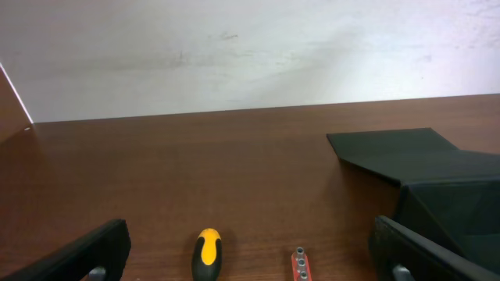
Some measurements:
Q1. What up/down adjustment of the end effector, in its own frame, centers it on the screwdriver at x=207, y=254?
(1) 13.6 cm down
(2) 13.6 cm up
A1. 1

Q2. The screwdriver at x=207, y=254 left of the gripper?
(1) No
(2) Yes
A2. 2

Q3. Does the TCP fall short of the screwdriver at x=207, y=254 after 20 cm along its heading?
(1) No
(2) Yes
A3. 1

